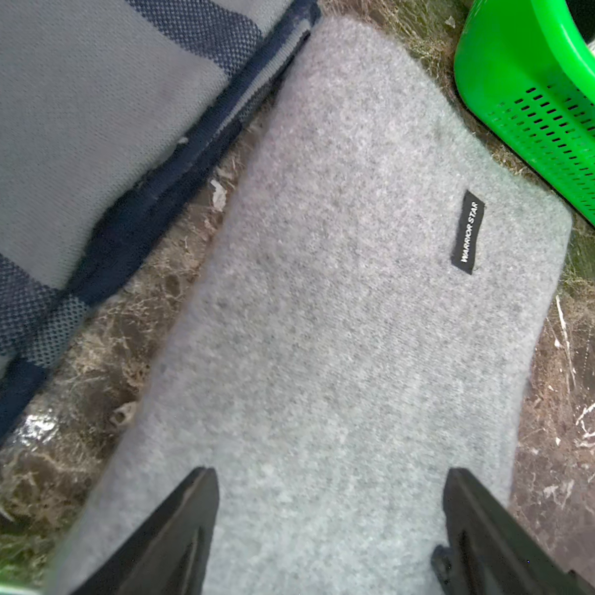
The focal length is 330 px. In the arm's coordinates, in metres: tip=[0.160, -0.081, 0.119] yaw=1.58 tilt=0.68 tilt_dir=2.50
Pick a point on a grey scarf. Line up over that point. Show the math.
Grey scarf: at (353, 310)
Going straight down, the gripper lands at: (260, 409)
Offset right in the picture ≈ 0.045 m
Offset up in the picture ≈ 0.048 m
Picture right, in the arm's axes = (cos(yaw), sin(yaw)) = (cos(1.58), sin(1.58)) = (-0.009, 1.000)
Picture up, in the arm's axes = (-sin(yaw), cos(yaw)) = (-1.000, -0.009)
Move = offset right × picture right + offset up × picture up = 0.045 × (-0.009, 1.000) + 0.048 × (-1.000, -0.009) = (-0.048, 0.045) m
Target = tip + move = (0.160, -0.081) + (-0.048, 0.045) = (0.112, -0.036) m
Length of the move = √((-0.048)² + 0.045²) = 0.066 m
Already lined up (within 0.02 m)? 0.066 ≥ 0.02, so no
